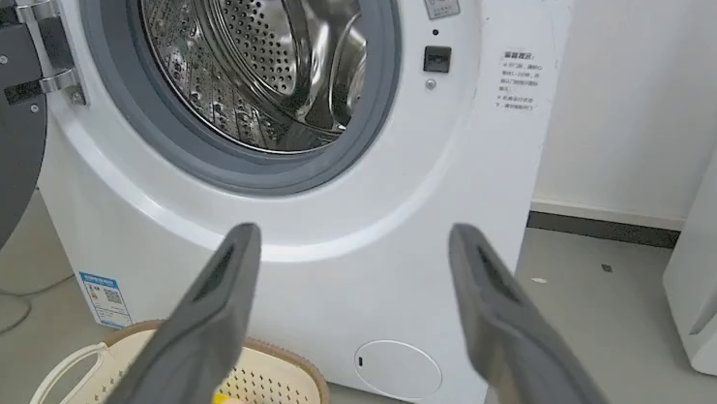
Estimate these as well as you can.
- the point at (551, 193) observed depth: 976 millimeters
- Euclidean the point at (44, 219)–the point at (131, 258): 612 millimeters
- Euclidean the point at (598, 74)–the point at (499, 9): 575 millimeters
